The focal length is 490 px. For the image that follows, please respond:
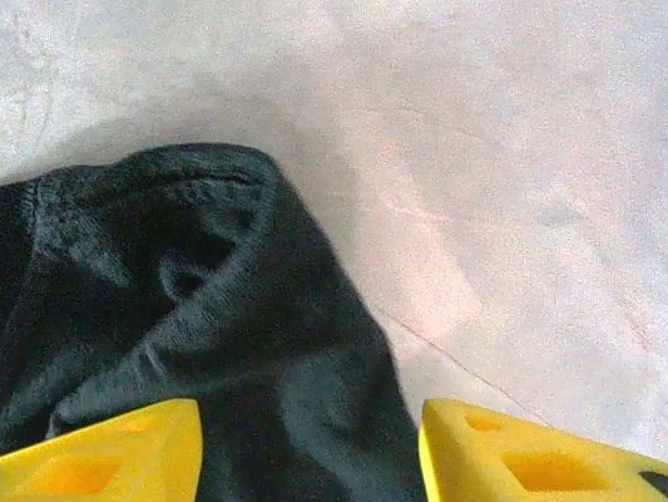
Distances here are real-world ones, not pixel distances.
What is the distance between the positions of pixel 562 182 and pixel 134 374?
108 mm

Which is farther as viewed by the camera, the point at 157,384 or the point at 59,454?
the point at 157,384

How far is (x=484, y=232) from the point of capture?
0.124 m

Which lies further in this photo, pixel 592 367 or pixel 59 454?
pixel 592 367

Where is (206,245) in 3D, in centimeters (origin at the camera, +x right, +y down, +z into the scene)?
(-2.7, -0.1, 10.1)

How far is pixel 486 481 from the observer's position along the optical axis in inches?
2.52

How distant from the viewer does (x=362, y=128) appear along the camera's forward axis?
0.104 m

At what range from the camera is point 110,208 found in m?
0.093

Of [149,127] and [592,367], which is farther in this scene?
[592,367]

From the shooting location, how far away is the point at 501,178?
0.119 m

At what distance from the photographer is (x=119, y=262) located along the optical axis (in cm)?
9.7

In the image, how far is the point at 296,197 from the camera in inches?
4.06

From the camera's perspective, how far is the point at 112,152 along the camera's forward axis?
0.092 metres

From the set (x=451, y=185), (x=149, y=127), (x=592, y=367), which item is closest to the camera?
(x=149, y=127)

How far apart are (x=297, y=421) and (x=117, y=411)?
0.131 ft

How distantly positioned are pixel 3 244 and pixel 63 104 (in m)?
0.030

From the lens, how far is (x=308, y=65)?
0.314 feet

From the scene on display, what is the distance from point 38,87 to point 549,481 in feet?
0.348

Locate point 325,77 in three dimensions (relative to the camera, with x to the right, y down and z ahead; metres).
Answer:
(-0.002, -0.035, 0.097)

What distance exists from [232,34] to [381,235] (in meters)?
0.054

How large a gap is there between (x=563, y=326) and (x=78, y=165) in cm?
13.3

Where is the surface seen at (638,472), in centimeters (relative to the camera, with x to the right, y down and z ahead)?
(3.9, 2.8, 6.6)

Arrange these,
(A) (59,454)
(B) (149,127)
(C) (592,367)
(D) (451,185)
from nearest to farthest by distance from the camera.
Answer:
(A) (59,454), (B) (149,127), (D) (451,185), (C) (592,367)
